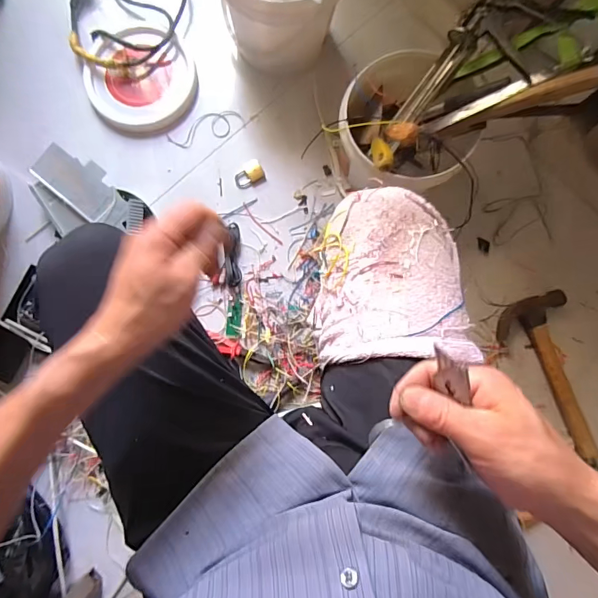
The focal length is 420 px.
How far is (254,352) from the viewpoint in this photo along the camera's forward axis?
2.590 feet

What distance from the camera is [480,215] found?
32.73 inches

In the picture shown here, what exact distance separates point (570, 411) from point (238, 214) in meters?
0.723

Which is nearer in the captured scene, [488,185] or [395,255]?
[395,255]

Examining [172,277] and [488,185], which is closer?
[172,277]

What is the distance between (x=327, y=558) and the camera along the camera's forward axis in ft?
0.899

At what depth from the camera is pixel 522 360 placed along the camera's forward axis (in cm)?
81.1

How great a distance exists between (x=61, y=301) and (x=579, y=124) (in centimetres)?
88.2

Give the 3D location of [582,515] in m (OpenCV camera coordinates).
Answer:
(0.176, 0.135, 0.276)

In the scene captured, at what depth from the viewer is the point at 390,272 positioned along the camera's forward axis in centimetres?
45.8

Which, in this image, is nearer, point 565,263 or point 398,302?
point 398,302

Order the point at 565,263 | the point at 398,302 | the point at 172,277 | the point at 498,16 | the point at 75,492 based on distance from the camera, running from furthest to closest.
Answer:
the point at 565,263
the point at 75,492
the point at 498,16
the point at 398,302
the point at 172,277

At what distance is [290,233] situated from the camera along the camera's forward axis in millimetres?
825

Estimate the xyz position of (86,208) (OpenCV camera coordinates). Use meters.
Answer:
(-0.412, -0.175, 0.780)

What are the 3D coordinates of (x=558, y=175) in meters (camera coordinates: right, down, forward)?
(0.497, -0.240, 0.836)

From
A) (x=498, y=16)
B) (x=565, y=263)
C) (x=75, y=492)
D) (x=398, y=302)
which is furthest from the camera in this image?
(x=565, y=263)

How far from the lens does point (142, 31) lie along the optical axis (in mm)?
811

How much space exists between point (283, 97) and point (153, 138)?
0.909 ft

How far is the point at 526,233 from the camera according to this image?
0.840 metres

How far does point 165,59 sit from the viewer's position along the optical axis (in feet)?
2.741

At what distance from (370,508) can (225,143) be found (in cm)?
72.4

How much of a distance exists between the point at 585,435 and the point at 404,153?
623 millimetres

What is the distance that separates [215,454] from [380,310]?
22.8 centimetres
